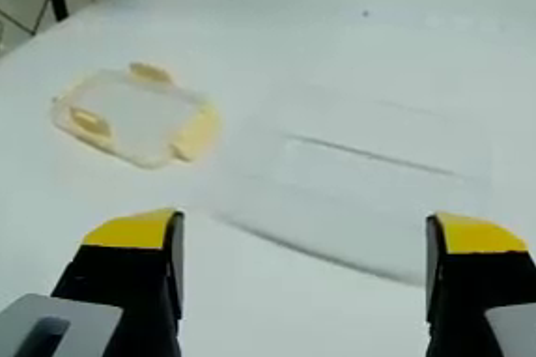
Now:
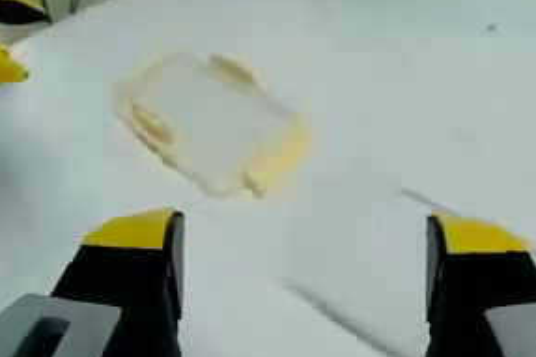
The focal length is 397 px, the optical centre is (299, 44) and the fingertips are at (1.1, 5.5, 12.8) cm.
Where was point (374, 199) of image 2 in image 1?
[288, 150]
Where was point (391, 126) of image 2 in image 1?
[294, 97]
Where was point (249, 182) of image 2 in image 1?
[177, 153]
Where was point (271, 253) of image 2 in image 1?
[204, 198]
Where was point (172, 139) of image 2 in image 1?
[109, 131]
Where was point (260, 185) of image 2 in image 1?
[187, 154]
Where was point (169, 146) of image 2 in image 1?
[107, 137]
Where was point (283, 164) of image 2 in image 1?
[205, 136]
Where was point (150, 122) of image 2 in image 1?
[88, 121]
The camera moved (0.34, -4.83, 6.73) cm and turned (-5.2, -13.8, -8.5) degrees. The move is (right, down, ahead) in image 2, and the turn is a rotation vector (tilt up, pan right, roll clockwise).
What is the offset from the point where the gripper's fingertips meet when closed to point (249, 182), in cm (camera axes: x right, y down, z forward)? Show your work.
Match in image 1: (177, 153)
Lens distortion: small
Corrected for the turn = (177, 153) rotated by (5.2, 13.8, 8.5) degrees = (266, 100)
Shift in y = 100 - 182 = -82 px
Pixels from centre = 100 - 44 = 56 px
Depth = (focal length × move down - pixels from centre × move ahead) / shift = (397 × (-4.83) - 56 × 6.73) / (-82) = (-1917.51 - 376.88) / (-82) = -2294.39 / (-82) = 28.0 cm
Right of the camera ≈ -3.7 cm
Down from the camera ≈ 10.2 cm
Offset = (right, down, depth) - fingertips = (-3.7, 10.2, 28.0) - (1.1, 5.5, 12.8) = (-4.8, 4.7, 15.2) cm
Between the fingers? no
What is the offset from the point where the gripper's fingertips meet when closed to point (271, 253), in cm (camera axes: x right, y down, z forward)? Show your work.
Match in image 1: (204, 198)
Lens distortion: too large to triangulate
Depth by eye ≈ 22.9 cm
Right of the camera ≈ -1.8 cm
Down from the camera ≈ 13.4 cm
Offset = (right, down, depth) - fingertips = (-1.8, 13.4, 22.9) - (1.1, 5.5, 12.8) = (-2.9, 7.9, 10.1) cm
Between the fingers? no
